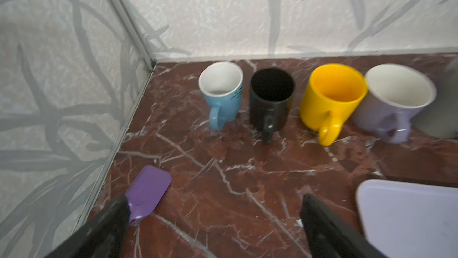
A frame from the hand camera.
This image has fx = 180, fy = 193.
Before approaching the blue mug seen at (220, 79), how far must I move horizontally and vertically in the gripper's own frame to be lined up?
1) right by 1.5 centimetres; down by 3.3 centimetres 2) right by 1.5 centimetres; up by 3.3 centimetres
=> 1
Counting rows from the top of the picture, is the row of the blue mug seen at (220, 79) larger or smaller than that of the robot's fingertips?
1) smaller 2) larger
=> 1
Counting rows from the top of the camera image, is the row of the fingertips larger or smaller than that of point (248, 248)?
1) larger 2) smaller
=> 2
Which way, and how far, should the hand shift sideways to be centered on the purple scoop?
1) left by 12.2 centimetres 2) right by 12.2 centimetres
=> 1
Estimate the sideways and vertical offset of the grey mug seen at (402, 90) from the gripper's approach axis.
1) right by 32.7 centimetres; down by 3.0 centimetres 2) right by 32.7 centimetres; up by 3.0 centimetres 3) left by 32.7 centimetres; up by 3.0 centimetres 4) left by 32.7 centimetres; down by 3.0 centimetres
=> 1
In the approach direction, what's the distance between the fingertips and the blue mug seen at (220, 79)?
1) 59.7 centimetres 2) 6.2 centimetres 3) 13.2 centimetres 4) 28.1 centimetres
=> 4
